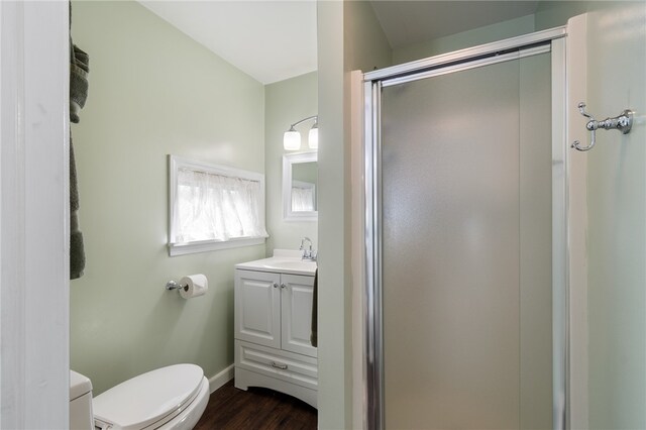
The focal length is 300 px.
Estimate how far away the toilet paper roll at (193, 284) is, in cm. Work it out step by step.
Edge pixels: (179, 289), (208, 289)
Physical span ≈ 17.8 cm
Span in the image = 208 − 179 = 29 px
Depth = focal length × physical span / span in the image = 300 × 17.8 / 29 = 184.1 cm
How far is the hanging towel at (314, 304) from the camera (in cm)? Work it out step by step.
Edge pixels: (316, 269), (315, 347)
Physical span ≈ 37.0 cm
Span in the image = √((316 − 315)² + (347 − 269)²) = 78 px
Depth = focal length × physical span / span in the image = 300 × 37.0 / 78 = 142.3 cm
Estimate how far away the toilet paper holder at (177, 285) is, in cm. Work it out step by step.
Edge pixels: (165, 285), (188, 286)
Physical span ≈ 14.2 cm
Span in the image = √((188 − 165)² + (286 − 285)²) = 23 px
Depth = focal length × physical span / span in the image = 300 × 14.2 / 23 = 185.2 cm
